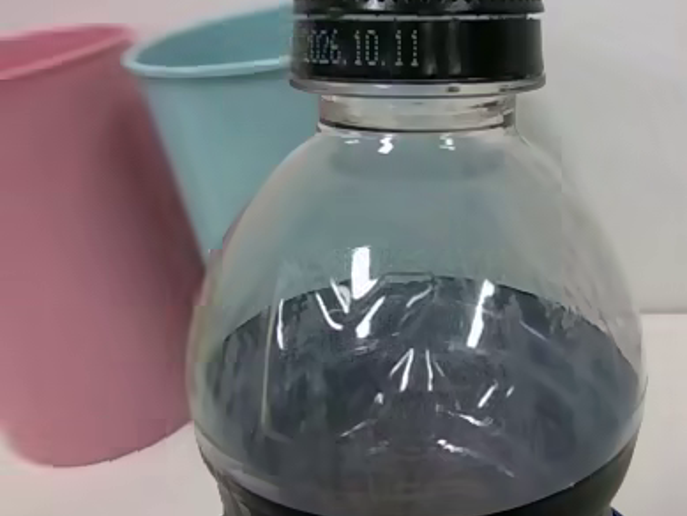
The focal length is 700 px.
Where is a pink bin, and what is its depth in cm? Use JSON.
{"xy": [98, 273], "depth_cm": 36.6}
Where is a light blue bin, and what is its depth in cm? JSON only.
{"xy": [221, 106], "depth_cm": 26.1}
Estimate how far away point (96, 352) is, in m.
0.38
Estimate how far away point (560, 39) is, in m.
0.39
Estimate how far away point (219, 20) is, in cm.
36.4
